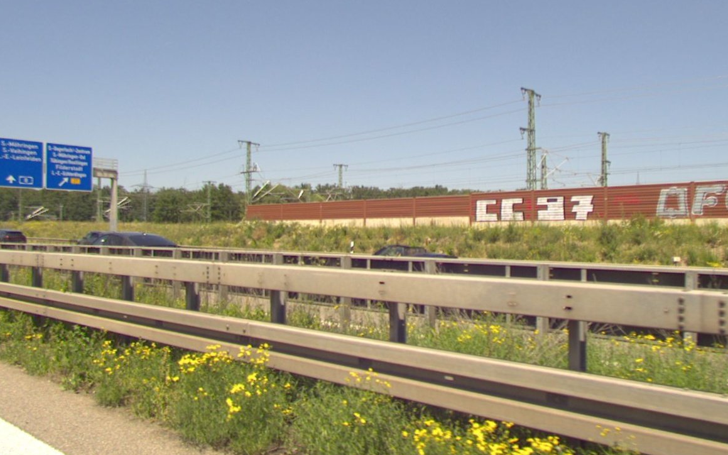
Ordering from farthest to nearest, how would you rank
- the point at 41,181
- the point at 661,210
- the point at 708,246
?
the point at 41,181 → the point at 661,210 → the point at 708,246

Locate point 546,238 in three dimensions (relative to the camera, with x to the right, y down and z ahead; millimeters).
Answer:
(11111, 651, 37467)

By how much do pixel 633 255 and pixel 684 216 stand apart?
5.01 m

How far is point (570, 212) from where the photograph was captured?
3934 centimetres

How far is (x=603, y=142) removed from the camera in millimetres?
71762

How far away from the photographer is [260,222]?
58.7 metres

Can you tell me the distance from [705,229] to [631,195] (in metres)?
5.25

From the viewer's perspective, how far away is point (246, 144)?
79.4 metres

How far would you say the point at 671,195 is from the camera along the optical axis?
115 feet

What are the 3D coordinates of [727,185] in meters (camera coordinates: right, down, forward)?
(19.65, -2.22, 32.98)

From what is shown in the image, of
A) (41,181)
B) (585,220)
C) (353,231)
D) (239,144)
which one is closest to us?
(585,220)

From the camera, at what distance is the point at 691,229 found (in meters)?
32.9

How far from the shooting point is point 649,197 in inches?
1413

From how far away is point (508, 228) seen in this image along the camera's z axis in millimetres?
39063

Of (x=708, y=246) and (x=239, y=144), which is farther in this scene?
(x=239, y=144)

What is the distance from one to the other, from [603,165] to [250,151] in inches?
1692

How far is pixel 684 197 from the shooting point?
34481 mm

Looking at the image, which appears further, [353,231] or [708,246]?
[353,231]

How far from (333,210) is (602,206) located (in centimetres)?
2324

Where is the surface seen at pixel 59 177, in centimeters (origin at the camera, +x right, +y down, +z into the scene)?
(-2826, -453, 5979)

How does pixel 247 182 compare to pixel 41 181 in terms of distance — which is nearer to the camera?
pixel 41 181

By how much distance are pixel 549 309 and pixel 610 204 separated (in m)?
26.8

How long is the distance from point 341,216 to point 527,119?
17431 millimetres
